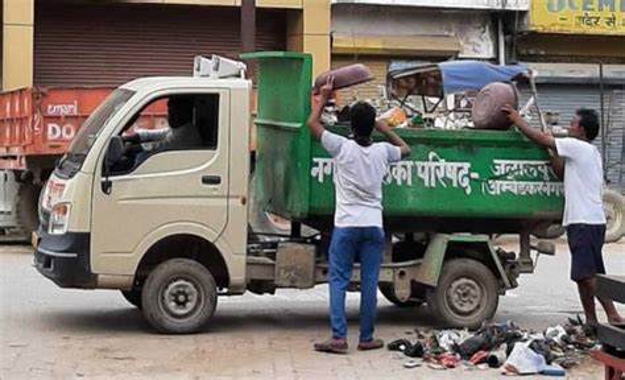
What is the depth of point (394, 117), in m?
10.60
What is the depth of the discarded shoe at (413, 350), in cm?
946.1
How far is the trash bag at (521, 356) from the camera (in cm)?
896.9
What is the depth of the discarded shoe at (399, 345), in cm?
964.8
